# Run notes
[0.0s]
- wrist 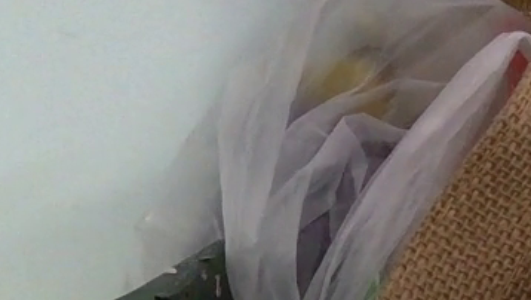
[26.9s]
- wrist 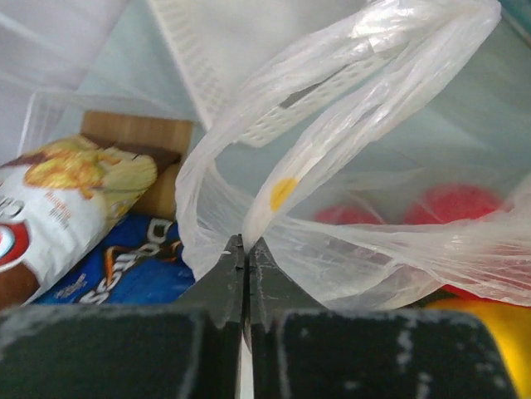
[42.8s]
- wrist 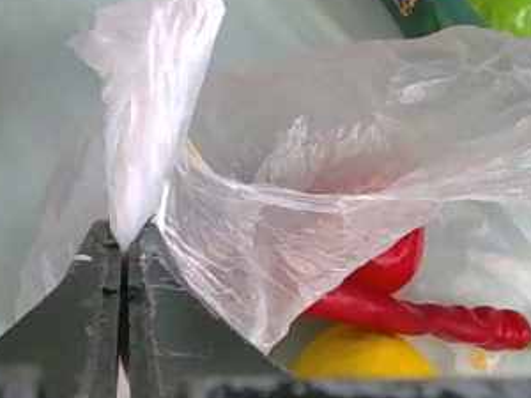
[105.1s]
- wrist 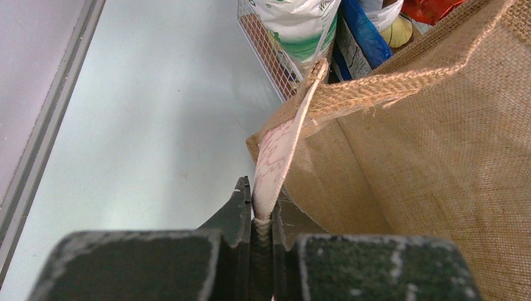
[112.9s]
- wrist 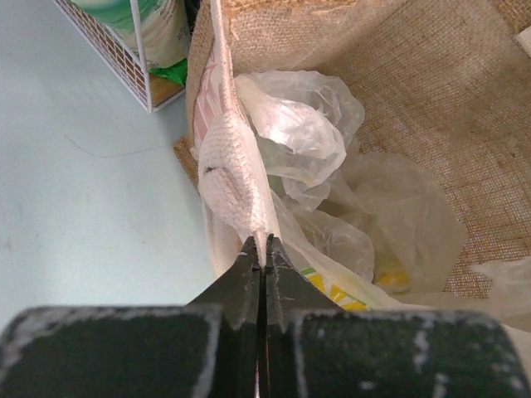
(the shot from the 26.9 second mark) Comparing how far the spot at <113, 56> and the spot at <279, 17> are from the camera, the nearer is the spot at <279, 17>.
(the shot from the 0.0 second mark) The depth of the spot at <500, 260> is 12.3cm.
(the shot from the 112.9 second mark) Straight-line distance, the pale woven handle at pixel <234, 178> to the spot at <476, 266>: 24.8cm.
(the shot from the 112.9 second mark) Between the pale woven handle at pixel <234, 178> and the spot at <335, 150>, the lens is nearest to the pale woven handle at pixel <234, 178>.
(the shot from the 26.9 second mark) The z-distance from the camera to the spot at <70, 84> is 51.9cm.
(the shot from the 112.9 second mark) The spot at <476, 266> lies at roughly 28.7cm from the camera.
